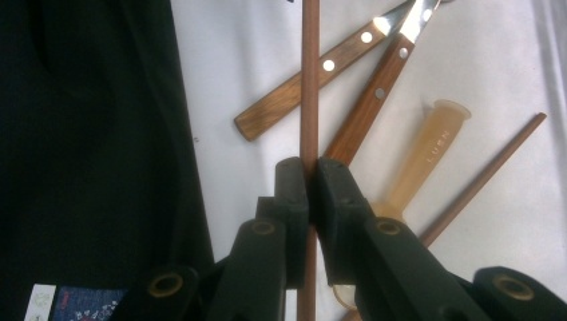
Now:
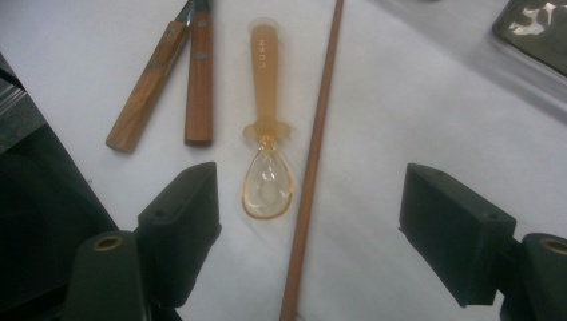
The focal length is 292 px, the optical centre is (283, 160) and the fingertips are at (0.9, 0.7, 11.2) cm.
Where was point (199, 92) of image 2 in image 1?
[355, 136]
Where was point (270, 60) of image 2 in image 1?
[437, 157]
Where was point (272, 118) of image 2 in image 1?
[399, 210]
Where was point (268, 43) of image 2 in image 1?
[449, 138]
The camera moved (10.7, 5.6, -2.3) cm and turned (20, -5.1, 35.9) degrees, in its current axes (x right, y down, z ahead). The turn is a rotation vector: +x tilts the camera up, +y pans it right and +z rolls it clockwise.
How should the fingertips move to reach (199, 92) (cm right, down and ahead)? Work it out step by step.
Same point in image 1: (355, 136)
Lens distortion: small
With the camera's turn undone = (355, 136) rotated by (-20, 5.1, -35.9) degrees = (385, 186)
Shift in x = 385 - 199 = 186 px
Pixels from centre = 385 - 283 = 102 px
Depth = (focal length * move right - pixels from centre * move ahead) / shift = (292 * 10.7 - 102 * (-2.3)) / 186 = (3124.4 - (-234.6)) / 186 = 3359 / 186 = 18.1 cm
Right of the camera = (x - centre x) * depth / focal length = (199 - 283) * 18.1 / 292 = -5.2 cm
Down from the camera = (y - centre y) * depth / focal length = (92 - 160) * 18.1 / 292 = -4.2 cm
From the fingertips = (right, down, depth) - fingertips = (-5.2, -4.2, 18.1) - (0.9, 0.7, 11.2) = (-6.1, -4.9, 6.9) cm
Between the fingers? no
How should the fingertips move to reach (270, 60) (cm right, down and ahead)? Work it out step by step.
Same point in image 1: (437, 157)
Lens distortion: small
With the camera's turn undone = (437, 157) rotated by (-20, 5.1, -35.9) degrees = (469, 152)
Shift in x = 469 - 270 = 199 px
Pixels from centre = 469 - 283 = 186 px
Depth = (focal length * move right - pixels from centre * move ahead) / shift = (292 * 10.7 - 186 * (-2.3)) / 199 = (3124.4 - (-427.8)) / 199 = 3552.2 / 199 = 17.9 cm
Right of the camera = (x - centre x) * depth / focal length = (270 - 283) * 17.9 / 292 = -0.8 cm
Down from the camera = (y - centre y) * depth / focal length = (60 - 160) * 17.9 / 292 = -6.1 cm
From the fingertips = (right, down, depth) - fingertips = (-0.8, -6.1, 17.9) - (0.9, 0.7, 11.2) = (-1.7, -6.8, 6.7) cm
Between the fingers? no
